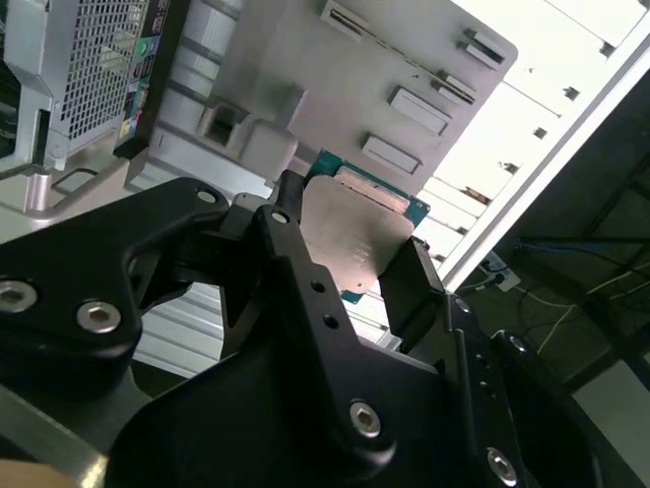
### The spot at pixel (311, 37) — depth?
It's about 333mm away.

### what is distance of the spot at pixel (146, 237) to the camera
It's 82mm away.

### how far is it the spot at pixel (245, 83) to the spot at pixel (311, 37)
That's roughly 70mm.

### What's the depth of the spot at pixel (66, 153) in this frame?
237mm or so.

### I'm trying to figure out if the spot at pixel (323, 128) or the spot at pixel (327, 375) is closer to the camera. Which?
That would be the spot at pixel (327, 375).

